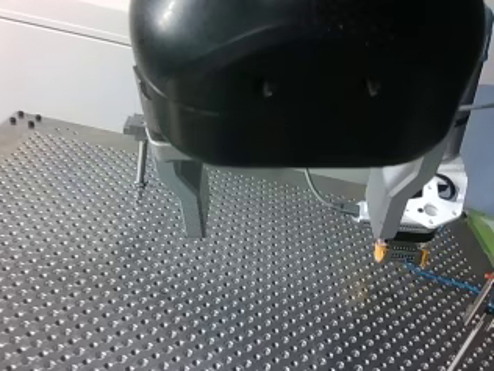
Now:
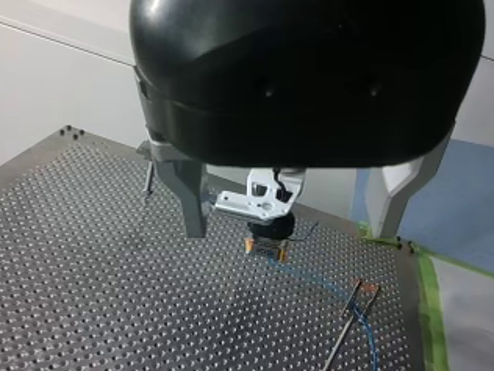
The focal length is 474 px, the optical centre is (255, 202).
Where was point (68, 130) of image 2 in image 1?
[20, 117]
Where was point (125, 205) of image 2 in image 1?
[117, 206]
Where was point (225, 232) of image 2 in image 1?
[250, 222]
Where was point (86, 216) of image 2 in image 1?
[69, 227]
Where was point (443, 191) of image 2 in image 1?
[471, 141]
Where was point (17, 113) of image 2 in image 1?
out of view
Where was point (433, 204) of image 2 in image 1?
[465, 157]
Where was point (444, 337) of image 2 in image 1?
out of view
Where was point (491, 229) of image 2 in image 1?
out of view
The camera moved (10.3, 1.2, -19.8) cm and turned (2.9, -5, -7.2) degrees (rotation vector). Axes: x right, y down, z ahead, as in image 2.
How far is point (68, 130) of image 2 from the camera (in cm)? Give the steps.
In image 1: (20, 117)
Lens distortion: small
Corrected for the turn = (20, 117) rotated by (-2.9, 5, 7.2) degrees = (82, 119)
Shift in x = 82 − 68 = 14 px
Pixels from centre = 82 − 255 = -173 px
Depth = (focal length × move right − pixels from centre × move ahead) ÷ shift = (474 × 10.3 − (-173) × (-19.8)) ÷ 14 = (4882.2 − 3425.4) ÷ 14 = 1456.8 ÷ 14 = 104.1 cm
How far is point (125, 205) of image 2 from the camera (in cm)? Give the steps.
In image 1: (117, 206)
Lens distortion: small
Corrected for the turn = (117, 206) rotated by (-2.9, 5, 7.2) degrees = (160, 215)
Shift in x = 160 − 125 = 35 px
Pixels from centre = 160 − 255 = -95 px
Depth = (focal length × move right − pixels from centre × move ahead) ÷ shift = (474 × 10.3 − (-95) × (-19.8)) ÷ 35 = (4882.2 − 1881) ÷ 35 = 3001.2 ÷ 35 = 85.7 cm
